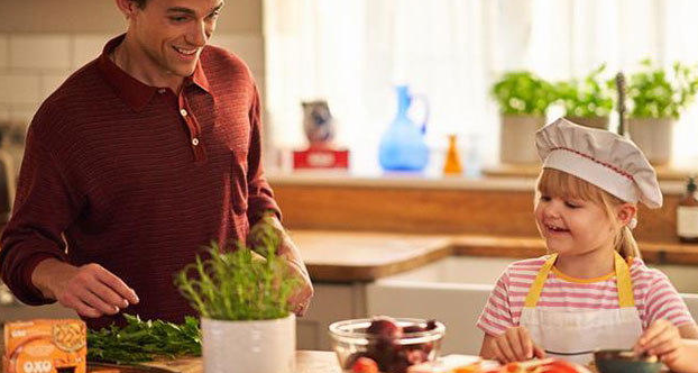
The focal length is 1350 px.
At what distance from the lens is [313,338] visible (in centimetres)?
360

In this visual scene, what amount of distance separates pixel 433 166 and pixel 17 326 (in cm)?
251

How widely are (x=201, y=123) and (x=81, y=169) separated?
0.27m

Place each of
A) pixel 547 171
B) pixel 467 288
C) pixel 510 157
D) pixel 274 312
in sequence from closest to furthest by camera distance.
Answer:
pixel 274 312 < pixel 547 171 < pixel 467 288 < pixel 510 157

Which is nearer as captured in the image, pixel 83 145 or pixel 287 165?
pixel 83 145

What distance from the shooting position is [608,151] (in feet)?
8.00

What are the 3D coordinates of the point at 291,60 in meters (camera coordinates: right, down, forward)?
(-0.19, -0.42, 4.50)

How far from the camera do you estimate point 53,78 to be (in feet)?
15.4

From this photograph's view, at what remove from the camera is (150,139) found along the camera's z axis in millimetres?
2736

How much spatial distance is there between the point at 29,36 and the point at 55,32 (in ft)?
0.32

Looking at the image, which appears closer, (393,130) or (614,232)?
(614,232)

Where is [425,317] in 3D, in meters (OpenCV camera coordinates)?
(0.20, 0.34, 3.55)

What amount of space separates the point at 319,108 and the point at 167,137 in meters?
1.67

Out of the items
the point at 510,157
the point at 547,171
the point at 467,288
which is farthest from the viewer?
the point at 510,157

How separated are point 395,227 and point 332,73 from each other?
597 millimetres

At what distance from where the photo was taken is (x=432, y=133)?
14.8ft

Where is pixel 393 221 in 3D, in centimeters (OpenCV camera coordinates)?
(14, 11, 427)

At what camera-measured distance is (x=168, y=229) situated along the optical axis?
2772mm

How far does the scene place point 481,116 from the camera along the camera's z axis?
4420 mm

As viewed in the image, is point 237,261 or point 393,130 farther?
point 393,130

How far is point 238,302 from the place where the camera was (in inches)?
77.2

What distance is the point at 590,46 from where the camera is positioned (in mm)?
4197

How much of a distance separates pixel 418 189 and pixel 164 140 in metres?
1.59
